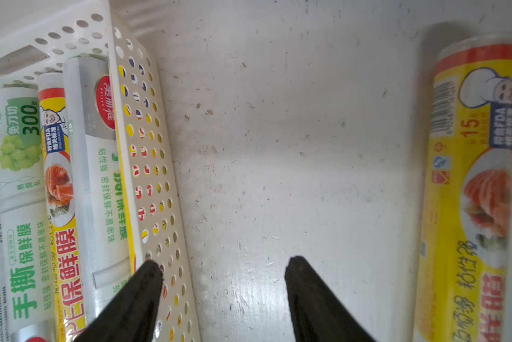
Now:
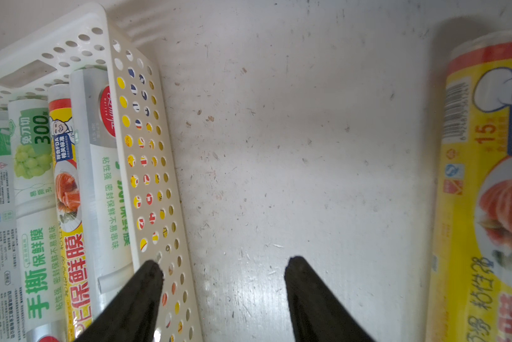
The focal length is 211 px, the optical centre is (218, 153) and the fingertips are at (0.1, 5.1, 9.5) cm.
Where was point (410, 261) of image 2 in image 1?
[400, 248]
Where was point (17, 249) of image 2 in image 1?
[1, 246]
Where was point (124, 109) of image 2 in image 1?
[125, 97]
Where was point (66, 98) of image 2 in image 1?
[58, 87]
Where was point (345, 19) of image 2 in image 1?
[341, 20]
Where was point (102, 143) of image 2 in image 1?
[98, 134]
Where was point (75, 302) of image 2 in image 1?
[66, 299]
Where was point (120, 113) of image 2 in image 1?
[122, 102]
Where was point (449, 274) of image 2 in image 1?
[436, 258]
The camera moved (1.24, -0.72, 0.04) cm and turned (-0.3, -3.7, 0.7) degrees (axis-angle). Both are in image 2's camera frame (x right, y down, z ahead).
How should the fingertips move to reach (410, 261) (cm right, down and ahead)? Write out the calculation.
In image 1: (400, 248)
Lens distortion: small
Corrected for the turn = (400, 248) rotated by (0.3, 3.7, -0.7) degrees = (426, 250)
Shift in x = 426 − 410 = 16 px
Pixels from centre = 426 − 218 = 208 px
Depth = (focal length × move right − pixels from centre × move ahead) ÷ shift = (211 × 1.24 − 208 × 0.04) ÷ 16 = (261.64 − 8.32) ÷ 16 = 253.32 ÷ 16 = 15.8 cm
Right of the camera ≈ 14.4 cm
Down from the camera ≈ 7.6 cm
From the fingertips = (right, down, depth) − fingertips = (14.4, 7.6, 15.8) − (0.1, 5.1, 9.5) = (14.3, 2.5, 6.3) cm
Is that point where the fingertips would close? no
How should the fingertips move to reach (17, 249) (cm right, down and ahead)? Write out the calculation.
In image 1: (1, 246)
Lens distortion: small
Corrected for the turn = (1, 246) rotated by (0.3, 3.7, -0.7) degrees = (29, 242)
Shift in x = 29 − 17 = 12 px
Pixels from centre = 29 − 218 = -189 px
Depth = (focal length × move right − pixels from centre × move ahead) ÷ shift = (211 × 1.24 − (-189) × 0.04) ÷ 12 = (261.64 − (-7.56)) ÷ 12 = 269.2 ÷ 12 = 22.4 cm
Right of the camera ≈ -21.4 cm
Down from the camera ≈ 9.6 cm
From the fingertips = (right, down, depth) − fingertips = (-21.4, 9.6, 22.4) − (0.1, 5.1, 9.5) = (-21.5, 4.5, 12.9) cm
Is that point where the fingertips would close? no
